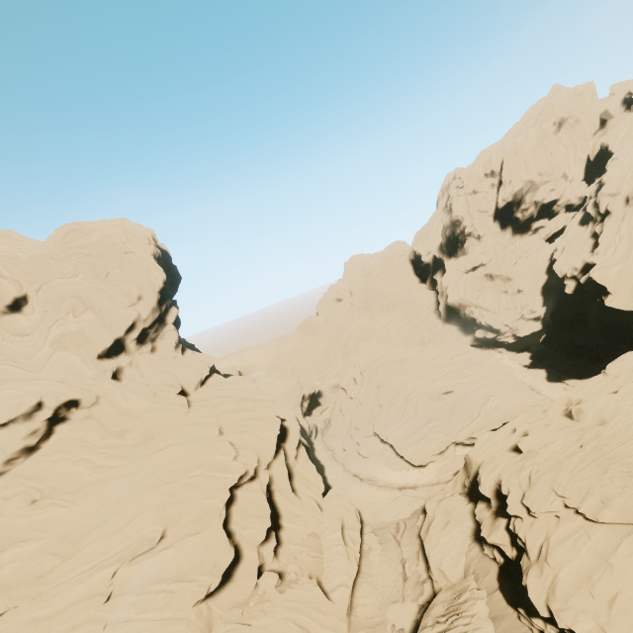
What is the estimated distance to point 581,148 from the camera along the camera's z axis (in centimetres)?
6181

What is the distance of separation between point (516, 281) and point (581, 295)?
10.5 meters

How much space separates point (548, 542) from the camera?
16.1 metres

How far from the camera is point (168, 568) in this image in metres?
20.9

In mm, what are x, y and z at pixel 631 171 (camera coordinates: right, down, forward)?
(45193, -20788, 45406)

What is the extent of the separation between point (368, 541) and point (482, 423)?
21.8 meters

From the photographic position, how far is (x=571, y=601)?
43.4ft

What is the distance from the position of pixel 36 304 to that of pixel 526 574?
42.4 m

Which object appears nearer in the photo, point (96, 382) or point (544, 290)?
point (96, 382)

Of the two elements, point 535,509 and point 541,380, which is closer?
point 535,509

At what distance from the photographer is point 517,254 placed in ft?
219

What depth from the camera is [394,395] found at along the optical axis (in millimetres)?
48969

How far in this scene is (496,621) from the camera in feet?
56.9

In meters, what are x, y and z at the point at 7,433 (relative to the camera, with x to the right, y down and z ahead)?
(-23.65, 8.97, 24.22)

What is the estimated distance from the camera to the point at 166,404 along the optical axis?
30.8 m

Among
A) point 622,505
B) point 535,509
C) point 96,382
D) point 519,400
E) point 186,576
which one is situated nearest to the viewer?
point 622,505

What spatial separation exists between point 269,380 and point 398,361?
26173 mm

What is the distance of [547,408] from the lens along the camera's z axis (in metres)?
27.6

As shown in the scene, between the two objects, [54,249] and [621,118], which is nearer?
[54,249]

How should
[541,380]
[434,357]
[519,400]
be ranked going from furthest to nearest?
[541,380] > [434,357] > [519,400]

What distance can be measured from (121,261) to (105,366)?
1128 cm

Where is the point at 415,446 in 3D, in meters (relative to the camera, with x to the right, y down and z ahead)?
(13.30, 17.40, 42.34)

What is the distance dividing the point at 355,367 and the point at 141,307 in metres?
37.0
